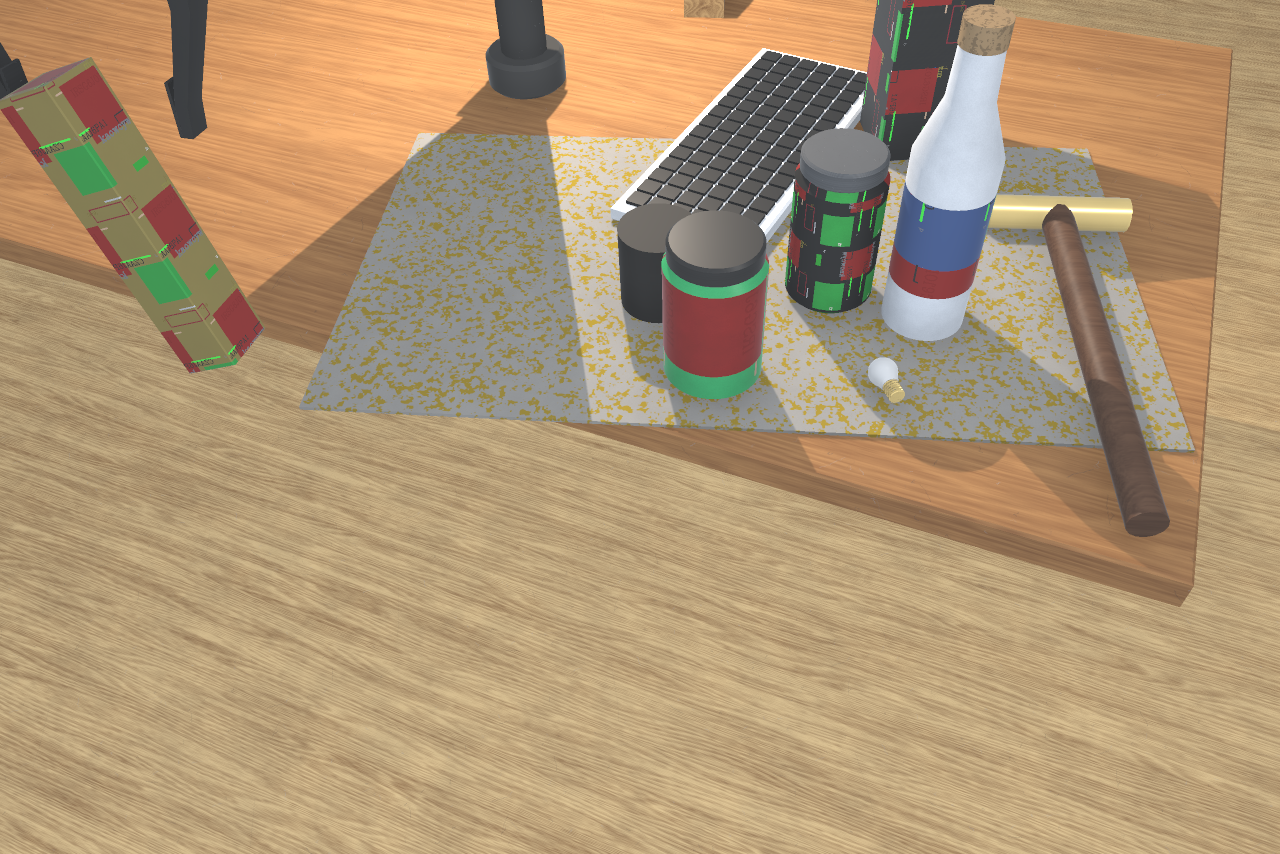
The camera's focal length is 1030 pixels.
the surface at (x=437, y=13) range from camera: 1134 millimetres
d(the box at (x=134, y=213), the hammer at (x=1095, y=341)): 621 millimetres
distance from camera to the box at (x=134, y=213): 591 millimetres
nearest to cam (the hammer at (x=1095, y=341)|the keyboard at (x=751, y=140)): the hammer
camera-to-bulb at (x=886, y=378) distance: 704 millimetres
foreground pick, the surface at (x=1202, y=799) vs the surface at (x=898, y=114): the surface at (x=898, y=114)
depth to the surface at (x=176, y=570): 1439 millimetres
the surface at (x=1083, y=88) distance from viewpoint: 986 millimetres
